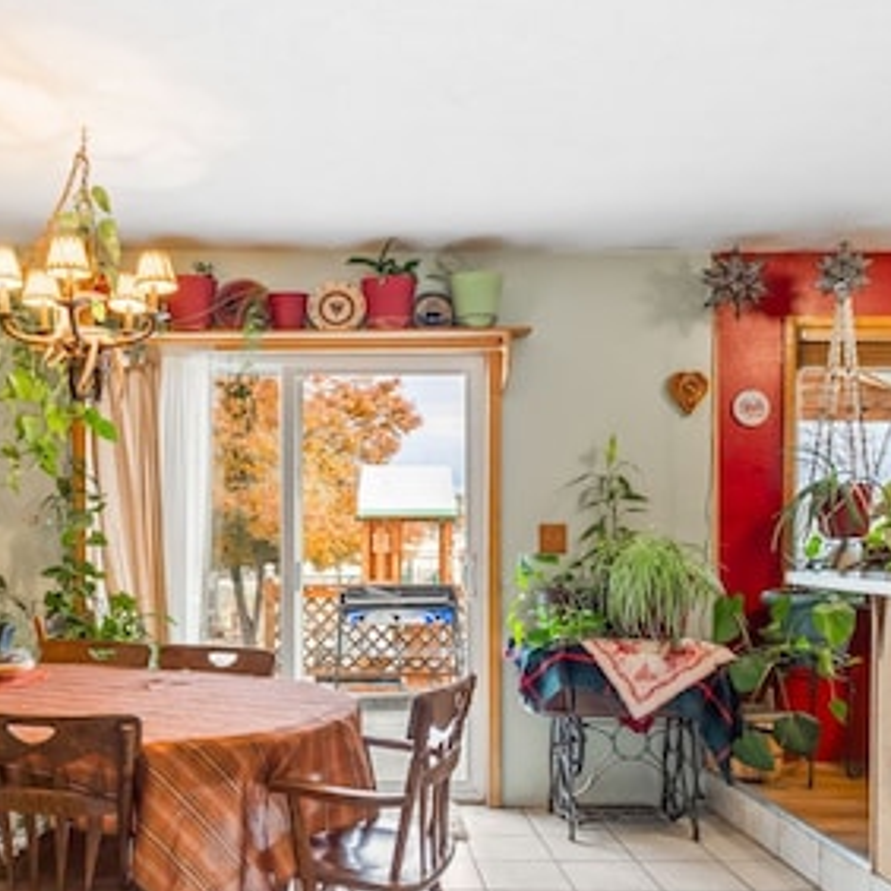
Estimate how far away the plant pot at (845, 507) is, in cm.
382.2
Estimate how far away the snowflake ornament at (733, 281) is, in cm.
393.6
